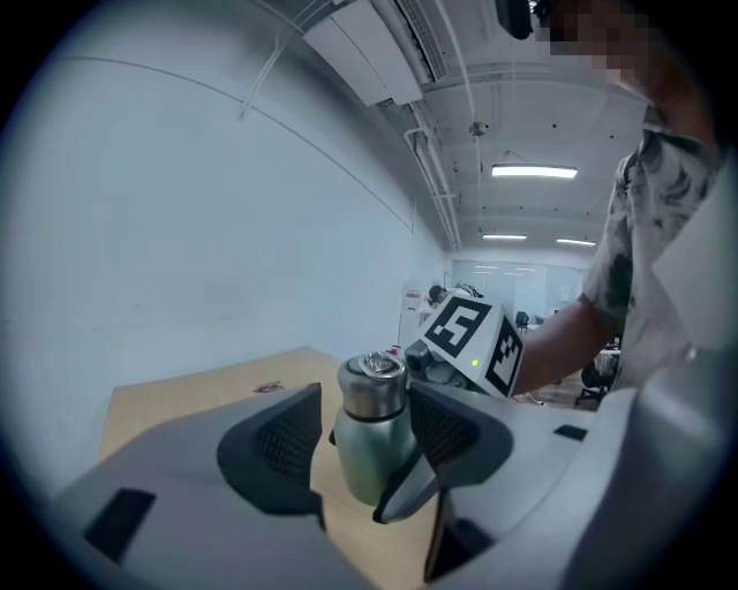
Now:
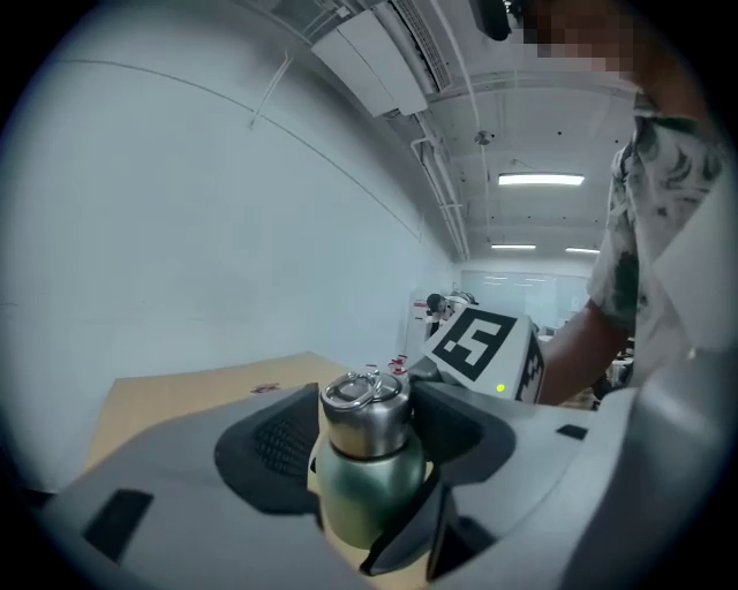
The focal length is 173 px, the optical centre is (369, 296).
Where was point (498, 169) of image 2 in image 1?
[492, 161]
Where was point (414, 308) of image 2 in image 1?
[407, 298]
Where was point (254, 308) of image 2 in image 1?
[249, 305]
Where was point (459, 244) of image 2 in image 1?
[451, 234]
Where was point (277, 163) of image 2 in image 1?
[268, 155]
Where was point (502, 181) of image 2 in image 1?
[495, 172]
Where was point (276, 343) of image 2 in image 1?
[273, 340]
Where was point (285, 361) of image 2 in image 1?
[283, 357]
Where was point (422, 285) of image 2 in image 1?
[415, 275]
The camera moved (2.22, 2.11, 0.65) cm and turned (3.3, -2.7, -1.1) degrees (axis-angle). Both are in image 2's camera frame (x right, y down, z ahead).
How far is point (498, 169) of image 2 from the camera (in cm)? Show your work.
Same point in image 1: (492, 161)
Lens distortion: too large to triangulate
Depth by eye ≈ 246.4 cm
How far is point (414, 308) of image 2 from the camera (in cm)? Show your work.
Same point in image 1: (407, 298)
Lens distortion: small
Without the rotation = (407, 298) rotated by (-3.3, 2.7, 1.1) degrees = (416, 309)
Disparity in x = 416 − 414 = 2 px, too small to triangulate
Depth by eye ≈ 260.6 cm
